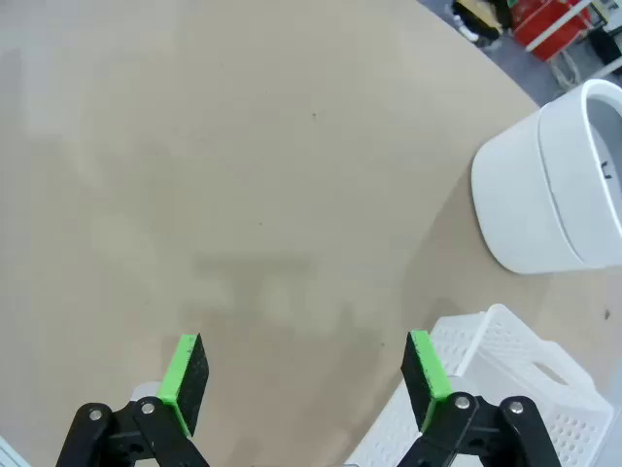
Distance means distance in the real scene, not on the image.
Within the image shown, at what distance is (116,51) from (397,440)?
374mm

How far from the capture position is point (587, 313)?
303mm

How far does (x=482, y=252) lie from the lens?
0.283 metres

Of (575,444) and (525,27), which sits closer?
(575,444)

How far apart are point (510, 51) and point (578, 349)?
1832 mm

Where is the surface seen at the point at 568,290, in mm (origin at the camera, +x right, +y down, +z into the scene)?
(268, 52, 300)

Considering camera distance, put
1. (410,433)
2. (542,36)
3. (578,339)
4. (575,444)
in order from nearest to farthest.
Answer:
(410,433) < (575,444) < (578,339) < (542,36)

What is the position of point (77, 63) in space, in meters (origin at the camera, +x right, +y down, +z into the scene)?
(-0.210, -0.158, 0.237)

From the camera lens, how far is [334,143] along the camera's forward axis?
27.0 centimetres

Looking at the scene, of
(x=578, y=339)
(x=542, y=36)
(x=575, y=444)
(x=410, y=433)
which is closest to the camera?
(x=410, y=433)

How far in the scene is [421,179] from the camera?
0.280 metres

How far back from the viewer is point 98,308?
219mm

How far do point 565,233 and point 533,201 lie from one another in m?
0.033

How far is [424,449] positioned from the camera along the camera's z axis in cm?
7.4

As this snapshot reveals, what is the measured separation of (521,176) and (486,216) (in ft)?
0.183

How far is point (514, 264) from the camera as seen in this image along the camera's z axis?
0.268m

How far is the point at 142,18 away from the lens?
0.831 ft

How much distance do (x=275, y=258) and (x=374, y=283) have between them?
7.6 cm

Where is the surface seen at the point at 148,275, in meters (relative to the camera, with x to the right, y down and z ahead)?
(-0.116, 0.024, 0.230)

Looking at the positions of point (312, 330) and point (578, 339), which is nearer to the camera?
point (312, 330)

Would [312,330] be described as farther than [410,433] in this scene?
Yes

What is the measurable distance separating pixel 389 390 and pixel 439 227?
137mm

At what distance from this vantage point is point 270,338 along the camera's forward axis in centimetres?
24.1
